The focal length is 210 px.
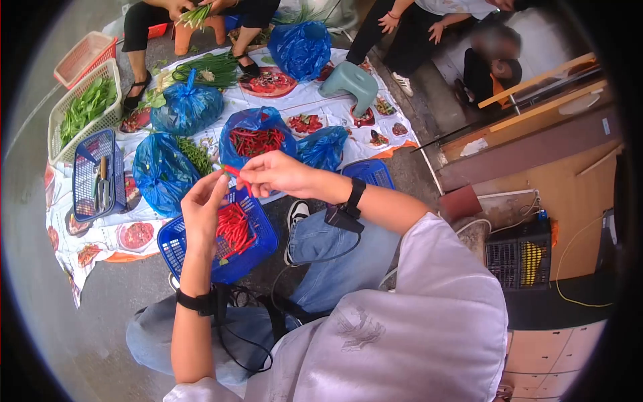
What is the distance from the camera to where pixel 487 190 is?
1.14 meters

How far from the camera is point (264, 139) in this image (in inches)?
31.00

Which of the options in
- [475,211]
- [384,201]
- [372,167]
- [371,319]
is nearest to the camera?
[371,319]

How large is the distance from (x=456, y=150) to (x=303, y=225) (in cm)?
132.1

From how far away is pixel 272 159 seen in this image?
1.198 feet

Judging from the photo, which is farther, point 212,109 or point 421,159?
point 421,159

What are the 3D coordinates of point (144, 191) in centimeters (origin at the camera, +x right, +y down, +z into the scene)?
(-61.9, -3.5, 56.0)

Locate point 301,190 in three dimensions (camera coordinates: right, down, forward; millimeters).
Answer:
(-24, -19, 363)

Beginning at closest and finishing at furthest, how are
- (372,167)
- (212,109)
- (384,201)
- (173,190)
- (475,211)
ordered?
1. (384,201)
2. (173,190)
3. (212,109)
4. (372,167)
5. (475,211)

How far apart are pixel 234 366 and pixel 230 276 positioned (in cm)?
28.7

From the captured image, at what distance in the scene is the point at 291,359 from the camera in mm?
254

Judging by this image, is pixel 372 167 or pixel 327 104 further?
pixel 327 104

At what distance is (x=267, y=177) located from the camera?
352mm

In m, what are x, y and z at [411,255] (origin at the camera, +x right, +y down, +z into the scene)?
(0.158, 0.088, 0.303)

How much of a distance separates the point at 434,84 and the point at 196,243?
184.7 cm

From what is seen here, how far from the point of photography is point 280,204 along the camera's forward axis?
34.19 inches

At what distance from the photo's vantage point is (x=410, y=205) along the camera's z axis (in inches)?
14.56

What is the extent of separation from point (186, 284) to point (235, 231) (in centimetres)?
42.5

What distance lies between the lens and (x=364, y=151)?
3.654 ft

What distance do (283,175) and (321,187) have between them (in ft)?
0.23

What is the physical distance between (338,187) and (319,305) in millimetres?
299

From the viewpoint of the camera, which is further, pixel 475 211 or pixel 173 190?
pixel 475 211

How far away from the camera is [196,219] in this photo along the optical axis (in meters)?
0.29
